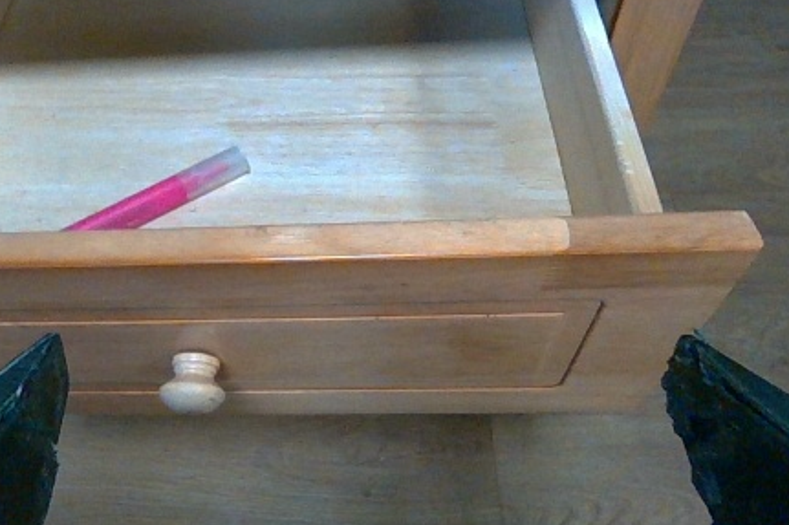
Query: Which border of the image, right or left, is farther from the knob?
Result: right
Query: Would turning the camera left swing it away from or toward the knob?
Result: toward
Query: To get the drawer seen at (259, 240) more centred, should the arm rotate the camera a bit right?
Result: no
